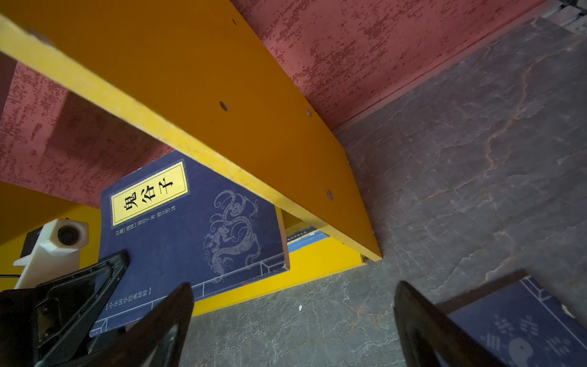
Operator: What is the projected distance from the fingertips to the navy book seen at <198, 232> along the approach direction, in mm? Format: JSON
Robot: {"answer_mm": 76}
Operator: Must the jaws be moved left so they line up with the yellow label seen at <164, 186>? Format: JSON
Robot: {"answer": true}
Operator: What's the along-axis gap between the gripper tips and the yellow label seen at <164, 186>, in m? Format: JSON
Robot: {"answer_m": 0.120}
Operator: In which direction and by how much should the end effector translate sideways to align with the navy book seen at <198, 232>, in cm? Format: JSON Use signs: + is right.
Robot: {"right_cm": -7.5}
